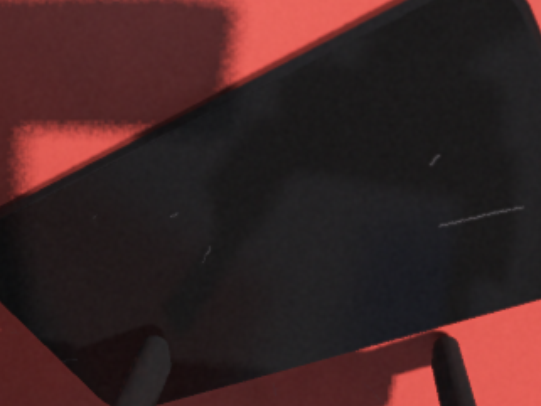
the point at (42, 48) → the phone at (317, 203) length - 7.0 centimetres
the point at (213, 310) z distance from camera - 14.2 centimetres
the point at (42, 48) range from camera - 11.9 centimetres
the phone at (317, 203) depth from viewpoint - 11.4 centimetres
camera-to-point at (51, 312) distance - 15.9 centimetres
